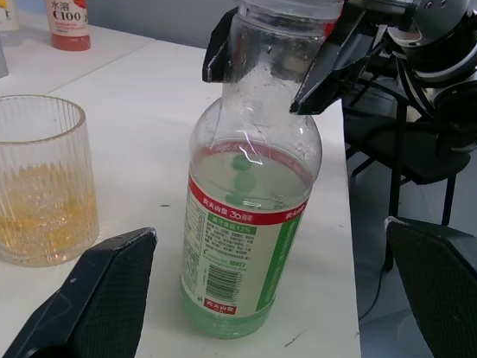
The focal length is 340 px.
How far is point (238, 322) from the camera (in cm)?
19.6
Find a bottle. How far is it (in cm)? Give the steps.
Location: (254, 150)
Edge pixels: (190, 154), (318, 171)
Apparent size = sqrt((318 - 190)^2 + (171 - 154)^2) = 129 px
Physical size: about 6.0 cm
Depth = focal length * physical size / apparent size = 340 * 6.0 / 129 = 15.8 cm
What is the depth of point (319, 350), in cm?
20.6
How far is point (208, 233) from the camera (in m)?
0.165
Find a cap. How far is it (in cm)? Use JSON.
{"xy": [327, 8], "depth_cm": 12.2}
